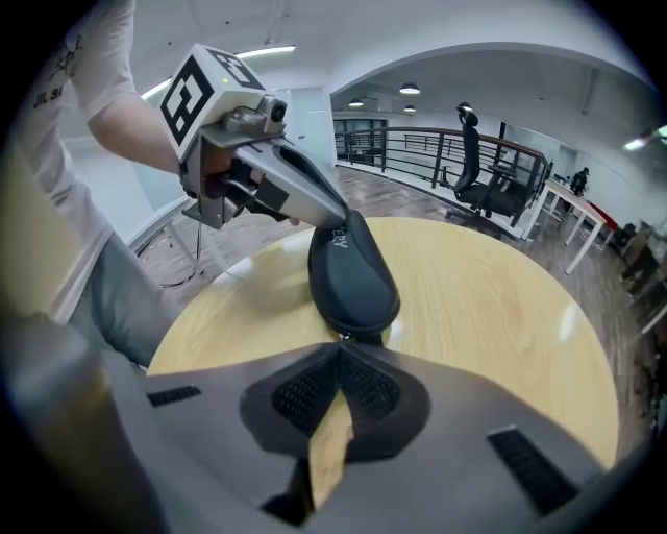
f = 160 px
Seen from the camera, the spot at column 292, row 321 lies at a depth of 15.3 centimeters.
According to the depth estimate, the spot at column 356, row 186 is 267.4 centimeters from the camera.
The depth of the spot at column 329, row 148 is 406.9 centimeters.
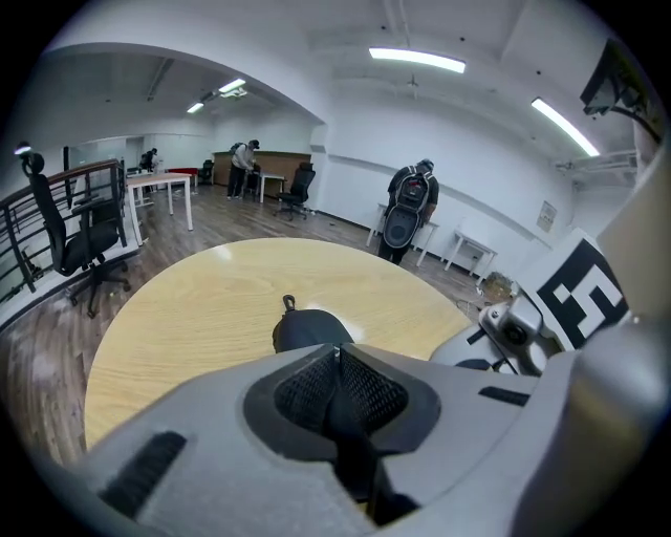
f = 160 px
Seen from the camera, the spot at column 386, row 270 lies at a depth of 38.5 centimeters.
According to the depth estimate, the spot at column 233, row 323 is 16.1 centimeters from the camera.
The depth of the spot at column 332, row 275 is 30.9 centimeters.
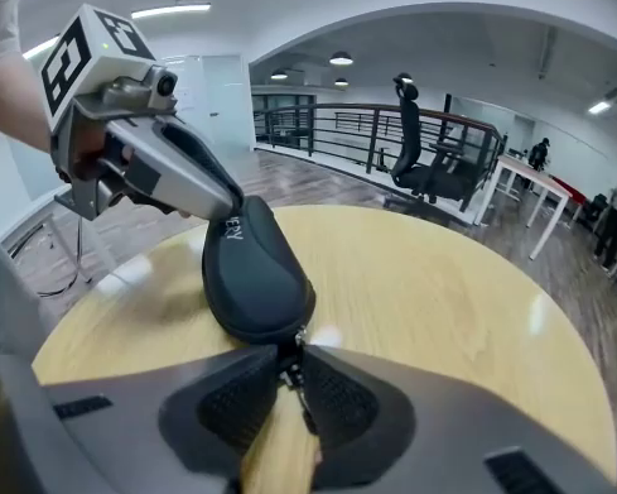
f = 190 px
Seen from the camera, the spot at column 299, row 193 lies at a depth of 220.8 centimeters.
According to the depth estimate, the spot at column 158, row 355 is 10.9 centimeters from the camera.
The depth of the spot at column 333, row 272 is 18.8 centimeters.
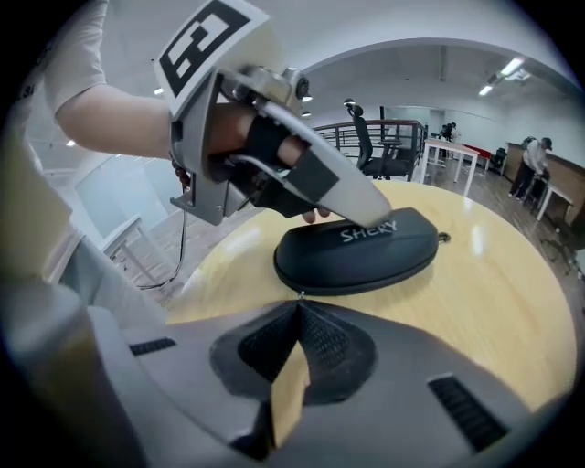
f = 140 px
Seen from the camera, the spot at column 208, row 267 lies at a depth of 18.4 centimeters.
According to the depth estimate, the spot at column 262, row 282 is 15.1 centimeters from the camera.
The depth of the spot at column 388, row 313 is 10.0 centimeters.
